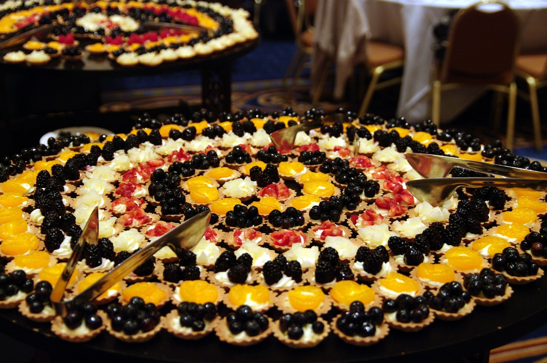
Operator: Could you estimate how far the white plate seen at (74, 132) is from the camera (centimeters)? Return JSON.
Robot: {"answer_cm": 192.8}
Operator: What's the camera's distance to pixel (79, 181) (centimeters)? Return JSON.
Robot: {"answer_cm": 123.3}
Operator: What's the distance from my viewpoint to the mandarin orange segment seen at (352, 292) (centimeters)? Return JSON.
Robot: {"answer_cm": 96.8}
